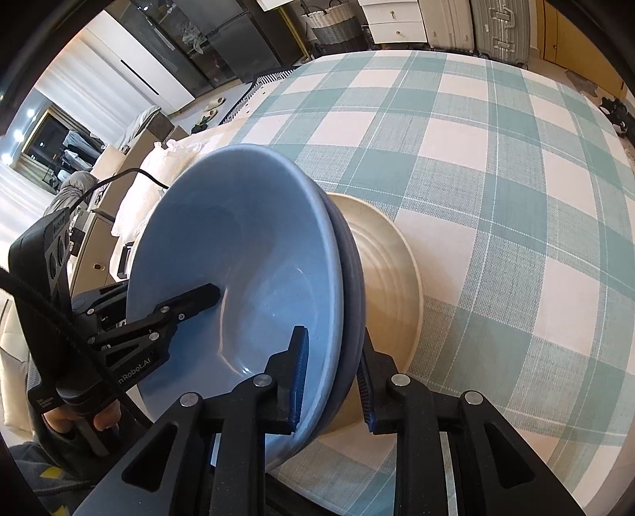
* **nearer the camera, the desk located at x=516, y=199 or point x=348, y=98:** The desk located at x=516, y=199.
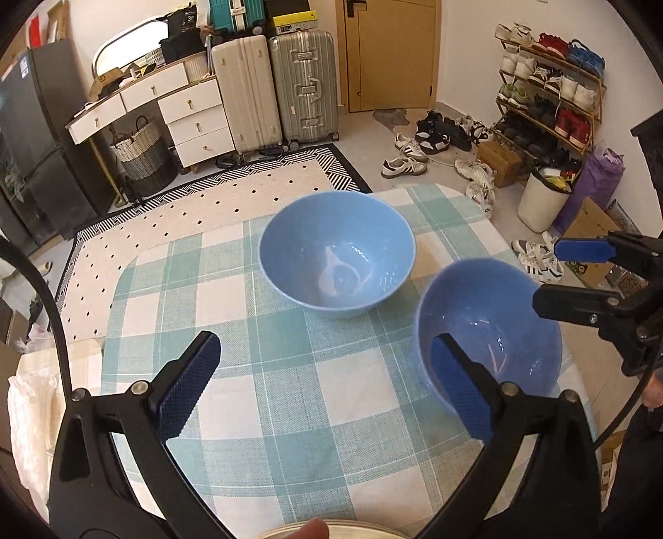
* **nearer the camera, point x=127, y=193 or point x=142, y=366:** Point x=142, y=366.
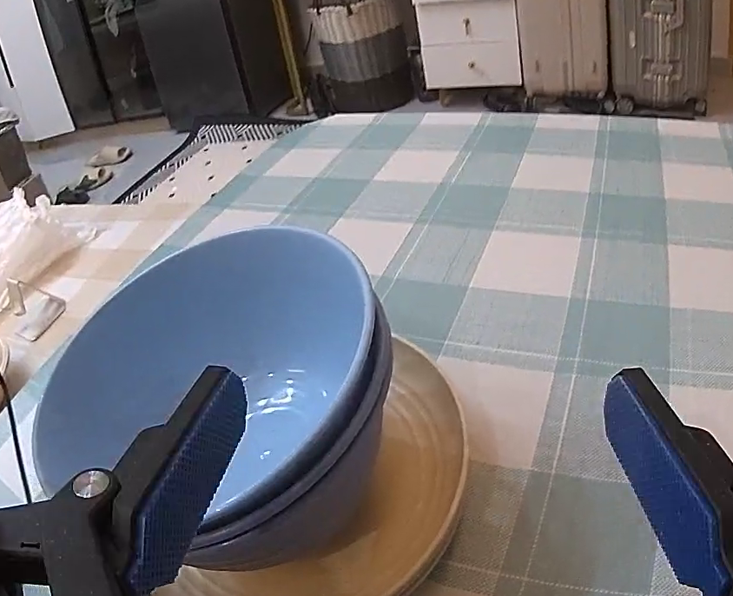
* **nearer the camera, the teal-and-white checked table located at x=617, y=243 or point x=510, y=129:** The teal-and-white checked table located at x=617, y=243.
